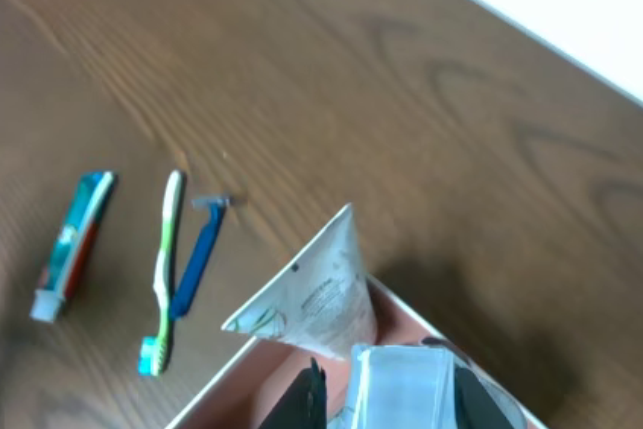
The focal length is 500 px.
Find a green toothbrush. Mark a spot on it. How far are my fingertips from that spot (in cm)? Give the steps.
Where the fingertips would meet: at (388, 408), depth ≈ 9.5 cm
Green toothbrush: at (155, 349), depth ≈ 40.8 cm
Forward = object depth - fingertip depth = 40.8 - 9.5 = 31.3 cm
Right of the fingertips ≈ -19.3 cm
Down from the fingertips ≈ 6.6 cm
Straight-line distance = sqrt(forward^2 + right^2 + down^2) = sqrt(31.3^2 + (-19.3)^2 + 6.6^2) = 37.4 cm
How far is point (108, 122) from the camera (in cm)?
50.4
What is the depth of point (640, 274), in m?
0.416
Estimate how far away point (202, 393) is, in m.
0.311
